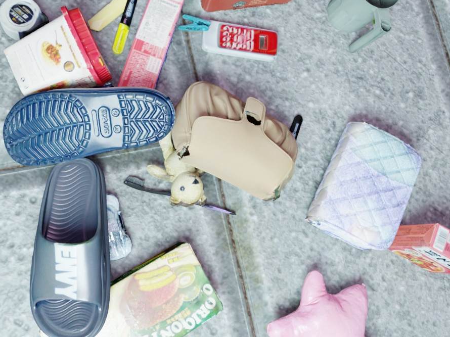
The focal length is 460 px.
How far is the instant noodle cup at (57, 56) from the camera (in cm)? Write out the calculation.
Edges: (14, 77), (94, 40)
True size: about 13.1 cm
Apparent size = sqrt((94 - 14)^2 + (77 - 40)^2) = 88 px
Distance = focal length * true size / apparent size = 460 * 13.1 / 88 = 68.5 cm
